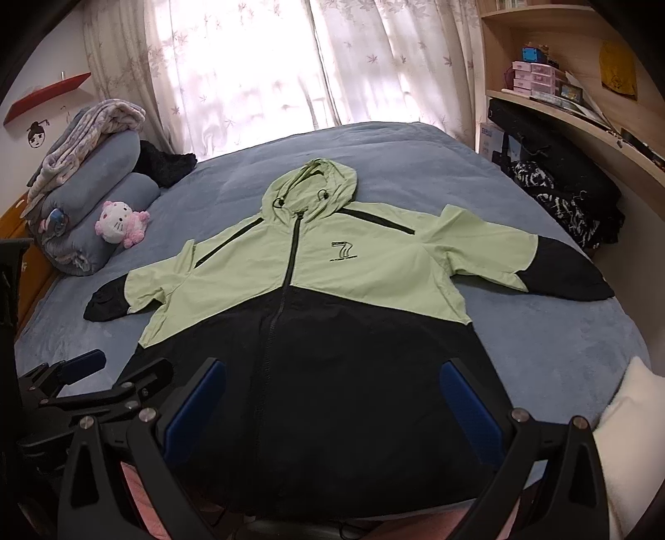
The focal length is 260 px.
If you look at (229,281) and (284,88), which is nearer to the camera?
(229,281)

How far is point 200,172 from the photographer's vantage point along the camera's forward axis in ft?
3.496

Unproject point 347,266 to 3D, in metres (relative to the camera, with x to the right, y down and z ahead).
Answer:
(0.024, -0.033, 0.441)

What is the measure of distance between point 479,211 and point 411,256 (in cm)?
25.8

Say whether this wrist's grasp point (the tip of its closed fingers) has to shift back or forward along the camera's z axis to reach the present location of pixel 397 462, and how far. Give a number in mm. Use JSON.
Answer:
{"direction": "forward", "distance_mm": 66}

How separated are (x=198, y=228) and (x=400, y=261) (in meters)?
0.592

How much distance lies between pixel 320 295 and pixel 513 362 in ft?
0.984

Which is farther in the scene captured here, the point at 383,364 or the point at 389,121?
the point at 389,121

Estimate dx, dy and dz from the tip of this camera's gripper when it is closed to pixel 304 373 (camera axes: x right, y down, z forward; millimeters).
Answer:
(-35, 67, 160)

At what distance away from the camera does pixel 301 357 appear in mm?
305

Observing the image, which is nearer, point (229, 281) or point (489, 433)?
point (489, 433)

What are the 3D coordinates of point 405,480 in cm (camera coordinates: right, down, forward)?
(6.7, 18.2, 17.9)

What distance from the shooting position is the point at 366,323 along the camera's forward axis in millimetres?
333

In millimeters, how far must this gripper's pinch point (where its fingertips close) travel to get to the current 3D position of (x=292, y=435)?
164

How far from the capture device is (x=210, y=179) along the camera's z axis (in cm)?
95.4

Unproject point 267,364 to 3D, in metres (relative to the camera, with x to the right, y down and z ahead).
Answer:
(-0.082, 0.099, 0.302)

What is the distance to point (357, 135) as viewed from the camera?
1.011m

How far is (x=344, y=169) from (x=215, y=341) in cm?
59.8

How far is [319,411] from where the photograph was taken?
0.251 metres

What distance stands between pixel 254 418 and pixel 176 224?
73.6cm

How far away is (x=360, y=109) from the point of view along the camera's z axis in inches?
45.31

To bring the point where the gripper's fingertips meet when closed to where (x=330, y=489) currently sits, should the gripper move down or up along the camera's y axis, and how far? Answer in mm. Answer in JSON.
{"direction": "down", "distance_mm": 157}

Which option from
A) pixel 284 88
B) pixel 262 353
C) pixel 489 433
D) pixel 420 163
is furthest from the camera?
pixel 284 88

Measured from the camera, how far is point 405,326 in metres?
0.319

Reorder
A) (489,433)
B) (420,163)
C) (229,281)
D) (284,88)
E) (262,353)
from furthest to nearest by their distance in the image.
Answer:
(284,88)
(420,163)
(229,281)
(262,353)
(489,433)

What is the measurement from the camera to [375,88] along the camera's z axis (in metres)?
1.051

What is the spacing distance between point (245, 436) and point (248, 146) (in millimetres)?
1498
